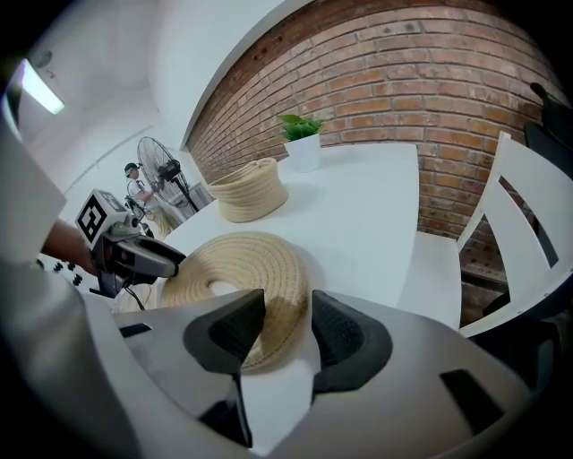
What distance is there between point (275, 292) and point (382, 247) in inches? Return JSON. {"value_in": 4.9}
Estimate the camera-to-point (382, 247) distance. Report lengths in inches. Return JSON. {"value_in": 5.2}
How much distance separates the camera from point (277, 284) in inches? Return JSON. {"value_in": 4.9}
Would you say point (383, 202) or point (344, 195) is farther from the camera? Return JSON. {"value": "point (344, 195)"}
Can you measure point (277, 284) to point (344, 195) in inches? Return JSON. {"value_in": 7.5}
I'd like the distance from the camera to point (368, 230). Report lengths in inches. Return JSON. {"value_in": 6.2}
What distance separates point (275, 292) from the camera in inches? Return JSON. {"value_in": 4.6}
